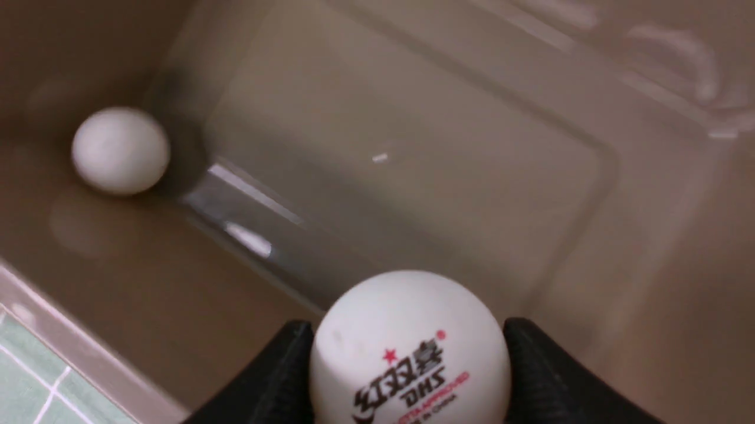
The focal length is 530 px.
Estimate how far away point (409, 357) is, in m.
0.09
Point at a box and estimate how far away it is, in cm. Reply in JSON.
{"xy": [471, 177], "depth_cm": 23.4}
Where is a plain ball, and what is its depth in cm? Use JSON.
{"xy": [120, 150], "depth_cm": 21.9}
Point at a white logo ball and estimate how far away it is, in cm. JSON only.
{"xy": [407, 353], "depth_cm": 9.1}
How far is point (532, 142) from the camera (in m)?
0.23
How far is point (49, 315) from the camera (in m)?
0.16
